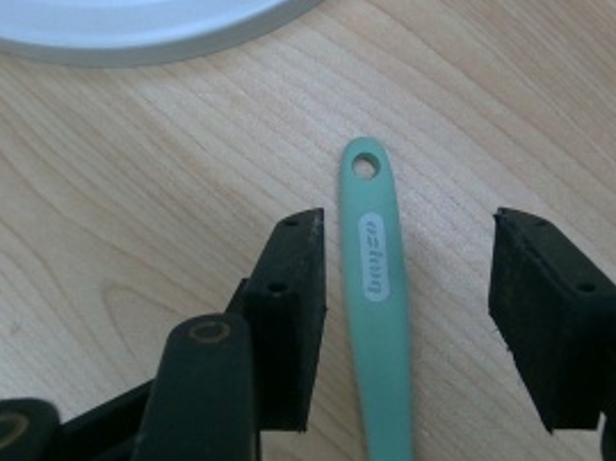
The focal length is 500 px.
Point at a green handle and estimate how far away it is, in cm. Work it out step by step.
Pixel: (375, 270)
Edges: (349, 316), (406, 312)
Apparent span = √((406 − 349)² + (316 − 312)²) = 57 px
Physical span ≈ 1.6 cm
Distance from the camera = focal length × physical span ÷ apparent span = 500 × 1.6 ÷ 57 = 14.0 cm
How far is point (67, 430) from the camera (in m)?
0.061
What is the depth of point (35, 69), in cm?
14.5
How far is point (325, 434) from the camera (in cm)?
14.2
